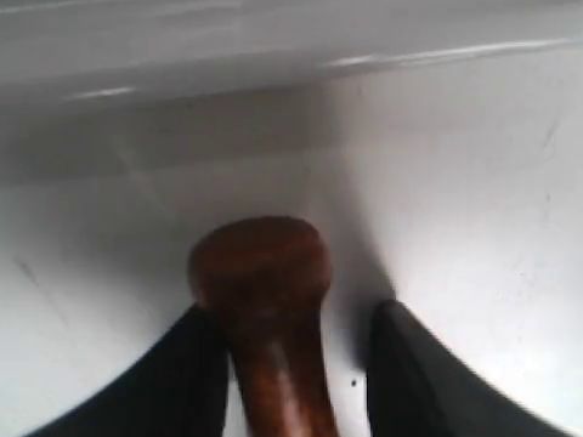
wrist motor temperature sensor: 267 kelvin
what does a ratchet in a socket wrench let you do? it lets you keep turning a fastener one way without taking the wrench off between swings.
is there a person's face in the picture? no, there isn't
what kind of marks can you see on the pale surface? small dark specks and faint smudges
distance from camera to point <191, 199>? 110 millimeters
Next, the distance between point <177, 322> and point <120, 95>. 40 millimeters
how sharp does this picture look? it's pretty blurry, with soft edges all over.
does the point at <267, 288> sit further than 180 millimeters away from the lens
Reply YES or NO. NO
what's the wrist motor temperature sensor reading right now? it's reading 267 kelvin.
Find the distance between the point at <267, 288> and point <548, 71>. 62 millimeters
